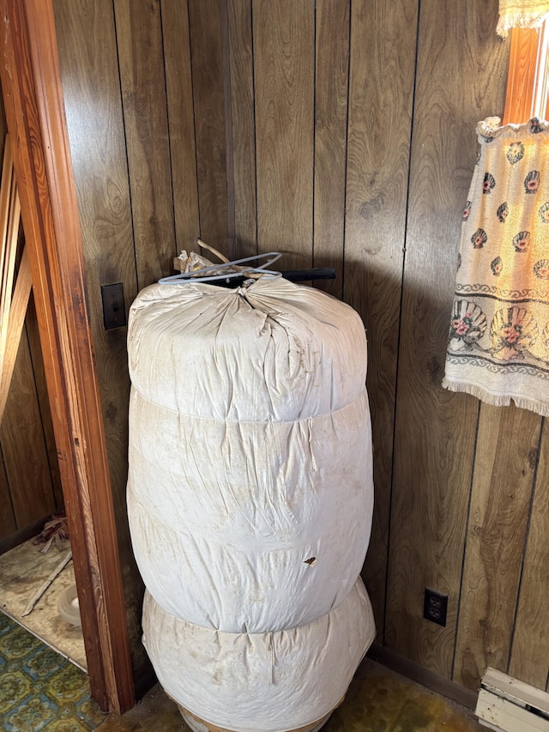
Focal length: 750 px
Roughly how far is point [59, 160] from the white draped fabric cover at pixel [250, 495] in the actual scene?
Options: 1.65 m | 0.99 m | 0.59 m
0.99 m
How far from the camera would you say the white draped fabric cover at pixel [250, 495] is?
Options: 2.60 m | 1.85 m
1.85 m
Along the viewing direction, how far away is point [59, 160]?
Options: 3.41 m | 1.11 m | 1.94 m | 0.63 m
1.94 m
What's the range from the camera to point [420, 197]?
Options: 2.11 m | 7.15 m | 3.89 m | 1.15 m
2.11 m
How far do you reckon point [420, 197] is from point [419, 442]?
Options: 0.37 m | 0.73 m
0.73 m
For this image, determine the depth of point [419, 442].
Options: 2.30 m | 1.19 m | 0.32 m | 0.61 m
2.30 m
